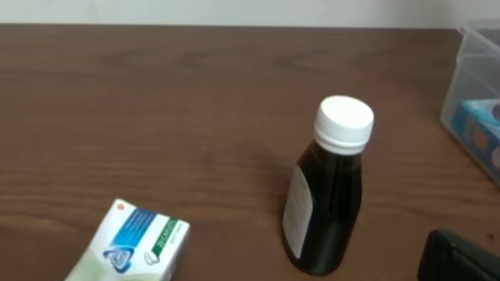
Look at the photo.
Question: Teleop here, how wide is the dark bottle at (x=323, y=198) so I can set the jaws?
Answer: about 1.5 in

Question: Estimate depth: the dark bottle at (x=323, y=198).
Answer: about 10.5 in

